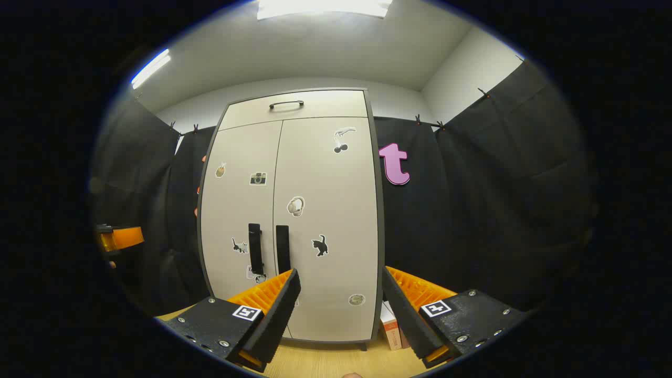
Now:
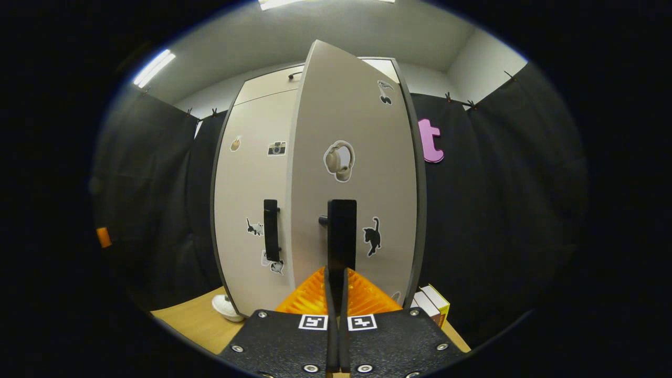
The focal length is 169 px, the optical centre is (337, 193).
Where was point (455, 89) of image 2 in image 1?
[428, 109]
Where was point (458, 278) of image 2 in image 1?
hidden
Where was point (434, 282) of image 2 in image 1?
hidden
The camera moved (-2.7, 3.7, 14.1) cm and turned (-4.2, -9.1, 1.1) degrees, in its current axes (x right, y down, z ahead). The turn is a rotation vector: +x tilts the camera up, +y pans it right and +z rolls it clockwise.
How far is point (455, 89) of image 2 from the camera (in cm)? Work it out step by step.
Match in image 1: (428, 109)
Lens distortion: too large to triangulate
Depth by eye ≈ 112.7 cm
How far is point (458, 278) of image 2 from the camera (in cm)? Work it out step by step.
Match in image 1: hidden, so can't triangulate
Depth by eye ≈ 66.1 cm
